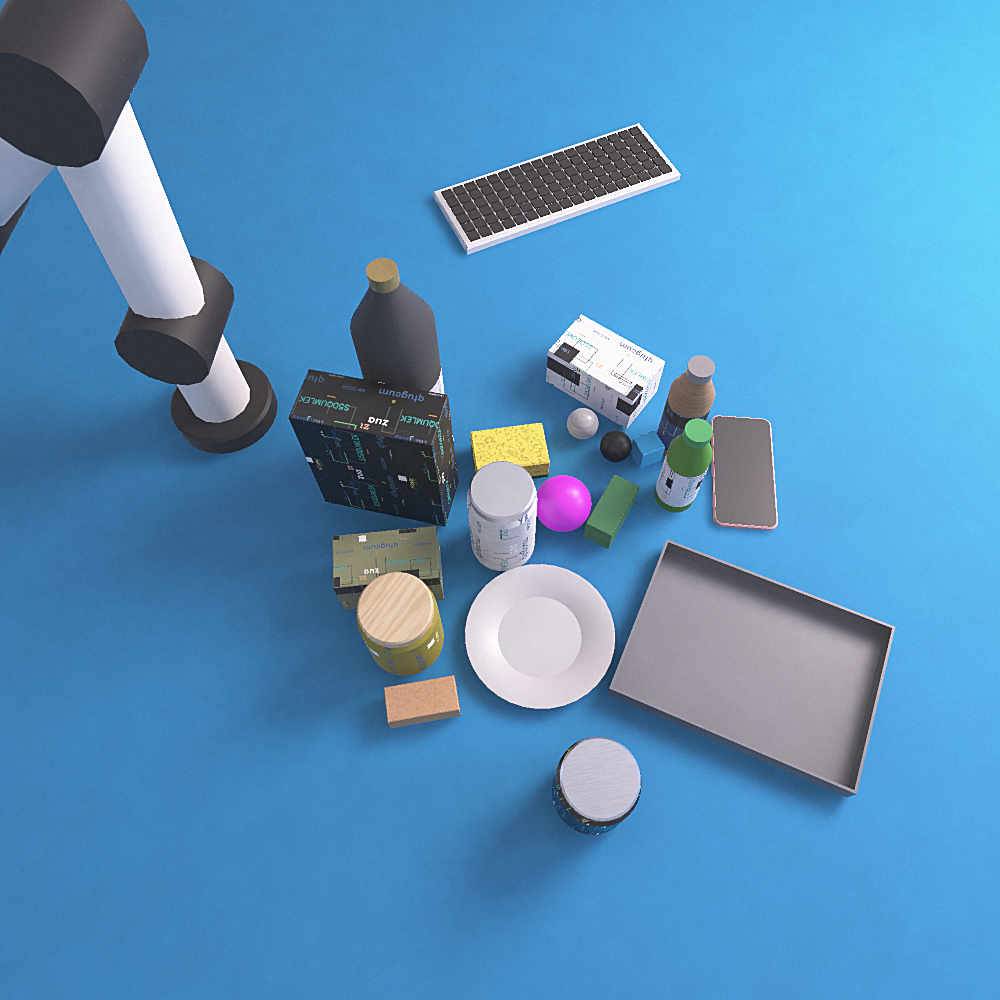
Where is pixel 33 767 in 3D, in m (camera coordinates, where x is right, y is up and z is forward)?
(-0.496, -0.285, 0.862)

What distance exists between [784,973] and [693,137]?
1.16 metres

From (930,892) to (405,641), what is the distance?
572 millimetres

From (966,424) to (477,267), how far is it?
0.69 metres

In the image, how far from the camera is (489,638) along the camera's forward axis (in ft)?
2.99

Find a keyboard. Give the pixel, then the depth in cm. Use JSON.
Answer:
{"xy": [554, 187], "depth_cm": 122.8}

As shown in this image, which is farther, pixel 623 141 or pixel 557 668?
pixel 623 141

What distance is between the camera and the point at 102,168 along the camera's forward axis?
26.61 inches

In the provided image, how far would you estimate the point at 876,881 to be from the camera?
0.80 meters

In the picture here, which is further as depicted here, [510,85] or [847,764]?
[510,85]

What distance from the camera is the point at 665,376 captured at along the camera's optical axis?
1085 mm

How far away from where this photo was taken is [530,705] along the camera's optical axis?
2.856 feet

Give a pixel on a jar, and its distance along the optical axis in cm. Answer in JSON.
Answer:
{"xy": [596, 785], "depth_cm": 74.6}

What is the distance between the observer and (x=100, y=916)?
31.33 inches

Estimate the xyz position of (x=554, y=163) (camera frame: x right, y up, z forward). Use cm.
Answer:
(8.4, 52.0, 125.2)

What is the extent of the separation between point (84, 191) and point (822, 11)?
1.34 m

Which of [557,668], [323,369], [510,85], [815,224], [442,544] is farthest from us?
[510,85]

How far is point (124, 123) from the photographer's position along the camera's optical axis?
26.20 inches

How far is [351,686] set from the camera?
898mm
